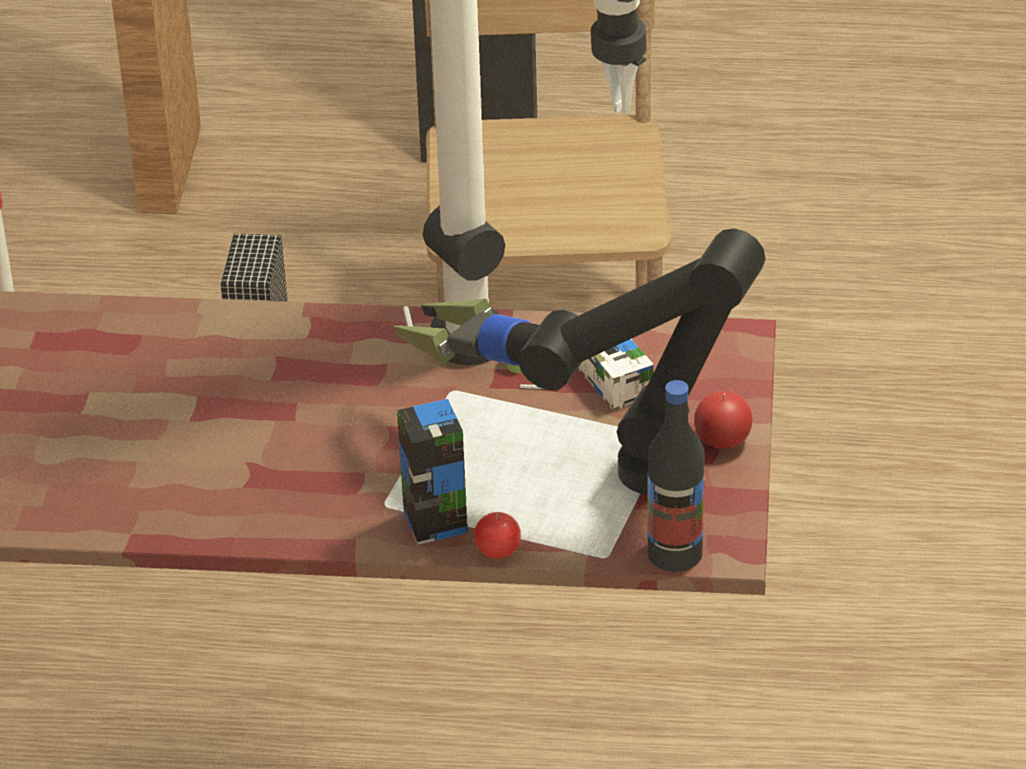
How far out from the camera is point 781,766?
5.242 metres

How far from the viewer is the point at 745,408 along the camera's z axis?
14.590ft

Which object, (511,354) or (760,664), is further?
(760,664)

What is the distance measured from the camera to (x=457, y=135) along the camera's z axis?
4.391m

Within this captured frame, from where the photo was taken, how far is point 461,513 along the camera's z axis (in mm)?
4329

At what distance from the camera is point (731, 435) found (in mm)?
4435

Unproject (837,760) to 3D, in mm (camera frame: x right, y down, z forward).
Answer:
(546, 634, 5249)

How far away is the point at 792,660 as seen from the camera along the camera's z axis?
5.431 metres

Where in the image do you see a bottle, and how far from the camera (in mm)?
(675, 488), 4188 mm

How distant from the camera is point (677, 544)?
4255mm

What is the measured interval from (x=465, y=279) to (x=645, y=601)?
1.172 metres

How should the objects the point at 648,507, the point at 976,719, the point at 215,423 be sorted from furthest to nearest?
the point at 976,719 → the point at 215,423 → the point at 648,507

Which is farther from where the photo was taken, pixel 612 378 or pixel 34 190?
pixel 34 190

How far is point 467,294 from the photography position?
4577 millimetres

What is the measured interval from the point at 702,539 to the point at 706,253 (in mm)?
419

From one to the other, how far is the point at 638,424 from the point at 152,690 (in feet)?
4.674

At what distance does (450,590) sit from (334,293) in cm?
89.5

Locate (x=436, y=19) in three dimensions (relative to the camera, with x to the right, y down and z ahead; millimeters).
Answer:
(-105, -501, 4277)
